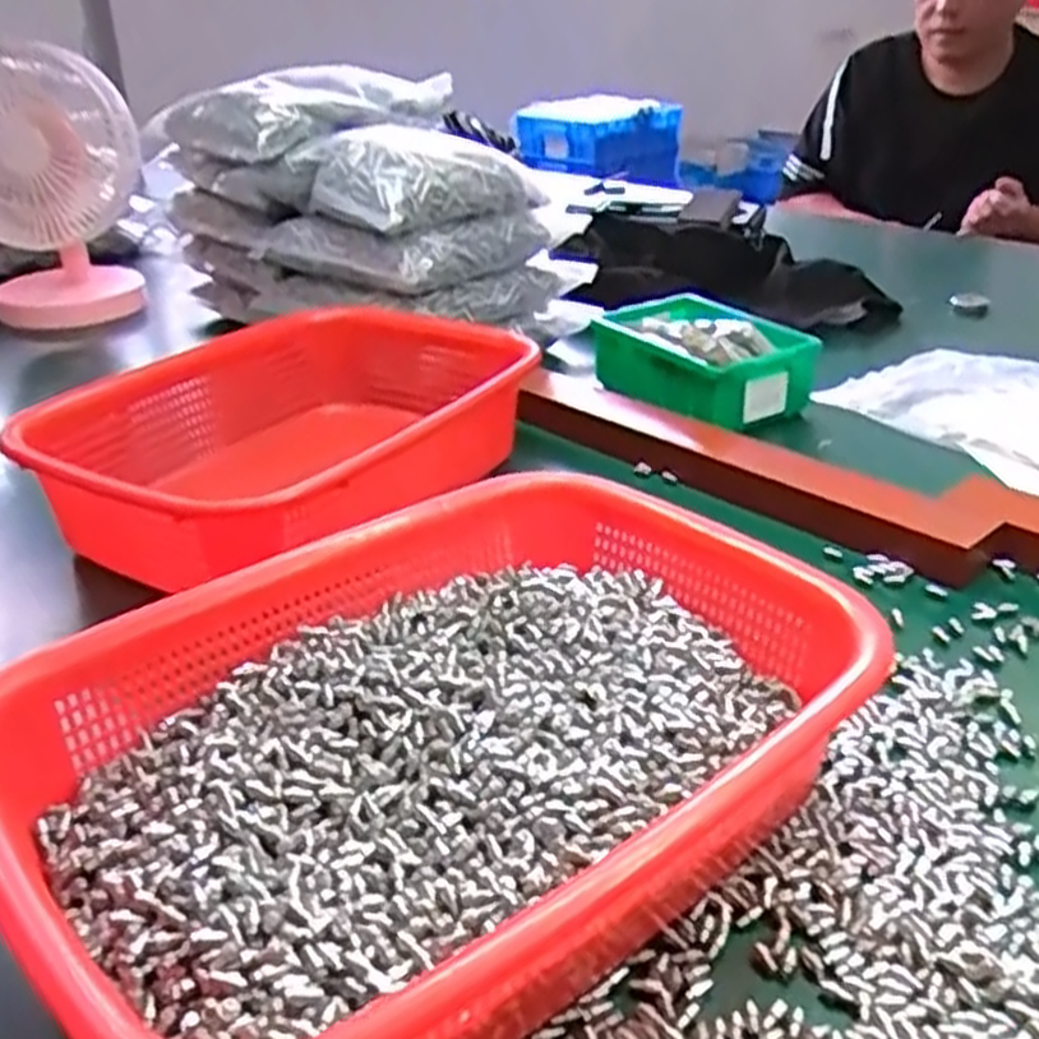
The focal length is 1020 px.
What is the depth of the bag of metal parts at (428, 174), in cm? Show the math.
Edges: (318, 165), (549, 202)
True span ≈ 18.1 cm
Span in pixels = √((549 - 318)² + (202 - 165)²) = 234 px
Depth = focal length × true span / span in pixels = 1020 × 18.1 / 234 = 78.9 cm
